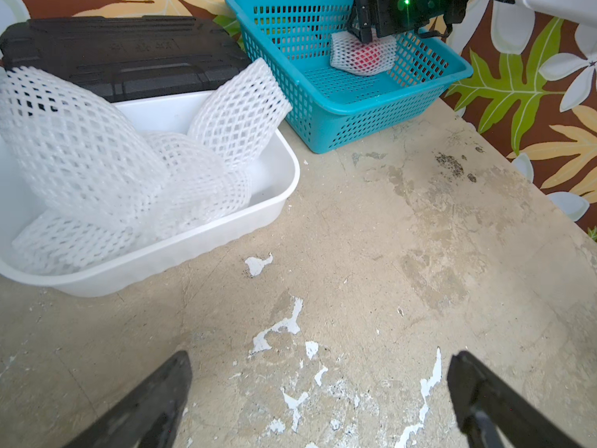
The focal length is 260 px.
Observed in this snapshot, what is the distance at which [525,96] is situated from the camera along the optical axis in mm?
492

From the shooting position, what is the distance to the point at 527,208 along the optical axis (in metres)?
0.438

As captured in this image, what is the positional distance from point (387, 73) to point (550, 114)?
1.071 ft

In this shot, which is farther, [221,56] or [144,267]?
[221,56]

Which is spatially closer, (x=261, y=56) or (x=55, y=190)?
(x=55, y=190)

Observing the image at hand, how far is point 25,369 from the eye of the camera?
0.714ft

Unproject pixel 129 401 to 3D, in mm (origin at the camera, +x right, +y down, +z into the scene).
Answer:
(-44, 43, 74)

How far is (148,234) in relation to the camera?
22.3 centimetres

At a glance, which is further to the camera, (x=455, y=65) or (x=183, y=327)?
(x=455, y=65)

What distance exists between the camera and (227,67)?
347 millimetres

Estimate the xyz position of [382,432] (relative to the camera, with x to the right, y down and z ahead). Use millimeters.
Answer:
(76, 175, 234)

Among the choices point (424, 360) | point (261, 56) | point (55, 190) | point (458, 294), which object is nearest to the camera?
point (55, 190)

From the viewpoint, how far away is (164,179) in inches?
9.01

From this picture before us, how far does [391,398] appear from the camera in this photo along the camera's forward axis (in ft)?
0.818

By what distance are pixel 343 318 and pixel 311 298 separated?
0.039 m

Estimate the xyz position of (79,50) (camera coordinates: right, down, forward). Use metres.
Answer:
(-0.235, -0.176, 0.305)

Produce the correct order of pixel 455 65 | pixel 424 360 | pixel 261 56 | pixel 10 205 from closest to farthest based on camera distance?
1. pixel 10 205
2. pixel 424 360
3. pixel 261 56
4. pixel 455 65

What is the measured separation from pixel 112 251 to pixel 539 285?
1.696 ft

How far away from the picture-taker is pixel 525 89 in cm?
48.8

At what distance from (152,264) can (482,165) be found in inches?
21.65

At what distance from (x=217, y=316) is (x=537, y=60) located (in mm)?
680

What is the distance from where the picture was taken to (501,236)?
1.277 ft

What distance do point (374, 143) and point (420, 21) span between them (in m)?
0.178
